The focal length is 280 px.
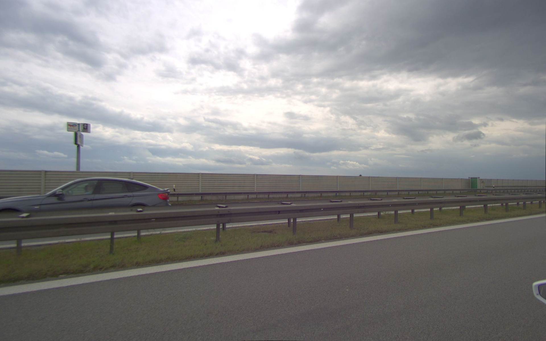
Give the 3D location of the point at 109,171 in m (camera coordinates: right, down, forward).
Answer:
(-11.62, -0.10, 19.59)

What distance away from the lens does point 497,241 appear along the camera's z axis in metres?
6.57

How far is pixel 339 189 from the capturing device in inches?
1134

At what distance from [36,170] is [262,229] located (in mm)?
17792

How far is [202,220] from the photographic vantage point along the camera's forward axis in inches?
219

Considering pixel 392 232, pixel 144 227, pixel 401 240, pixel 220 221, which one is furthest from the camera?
pixel 392 232

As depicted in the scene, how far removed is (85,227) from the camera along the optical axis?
458 centimetres

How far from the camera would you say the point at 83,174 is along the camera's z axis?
61.8 ft

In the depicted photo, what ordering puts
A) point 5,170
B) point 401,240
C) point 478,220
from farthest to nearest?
point 5,170 > point 478,220 > point 401,240

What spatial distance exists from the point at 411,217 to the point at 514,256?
4509 millimetres

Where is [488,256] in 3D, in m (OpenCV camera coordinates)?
(4.00, 1.51, 5.25)

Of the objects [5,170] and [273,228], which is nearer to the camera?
[273,228]

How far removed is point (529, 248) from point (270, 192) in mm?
19549

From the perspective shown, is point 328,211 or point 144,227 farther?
point 328,211

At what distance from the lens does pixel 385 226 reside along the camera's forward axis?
319 inches

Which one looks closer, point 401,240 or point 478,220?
point 401,240

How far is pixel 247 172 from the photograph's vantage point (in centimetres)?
2512

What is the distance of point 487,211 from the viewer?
11.7 m

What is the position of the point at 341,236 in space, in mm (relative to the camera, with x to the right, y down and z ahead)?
(1609, 1487, 6762)

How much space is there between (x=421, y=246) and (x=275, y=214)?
3.21 m

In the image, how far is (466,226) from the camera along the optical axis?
8399 millimetres

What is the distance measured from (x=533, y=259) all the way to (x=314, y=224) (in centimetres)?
486

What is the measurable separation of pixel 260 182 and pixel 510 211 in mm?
17882
